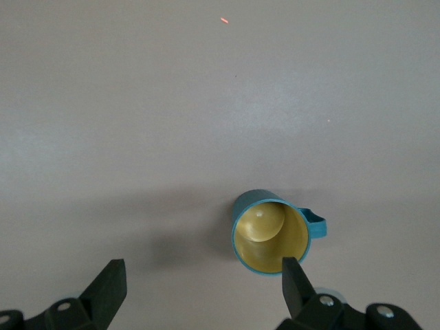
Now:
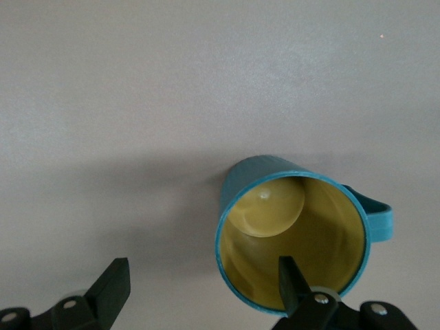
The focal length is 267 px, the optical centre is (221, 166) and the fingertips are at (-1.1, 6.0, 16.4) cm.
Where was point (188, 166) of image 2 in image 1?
[212, 194]
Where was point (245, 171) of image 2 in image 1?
[247, 198]
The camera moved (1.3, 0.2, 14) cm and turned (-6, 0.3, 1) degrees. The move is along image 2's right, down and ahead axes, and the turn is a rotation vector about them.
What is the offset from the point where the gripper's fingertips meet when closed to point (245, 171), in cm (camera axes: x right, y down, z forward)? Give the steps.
Match in image 1: (247, 198)
Lens distortion: small
With the camera's turn undone = (247, 198) rotated by (6, -0.3, -1) degrees = (246, 169)
Disparity in y = 169 − 171 = -2 px, too small to triangulate
Depth ≈ 18.1 cm
Right of the camera = (x − centre x) × depth / focal length = (245 − 221) × 18.1 / 267 = 1.6 cm
Down from the camera = (y − centre y) × depth / focal length = (171 − 166) × 18.1 / 267 = 0.3 cm
Offset = (right, down, depth) − fingertips = (1.6, 0.3, 18.1) − (-1.1, 6.0, 16.4) = (2.7, -5.7, 1.7) cm
Between the fingers? no
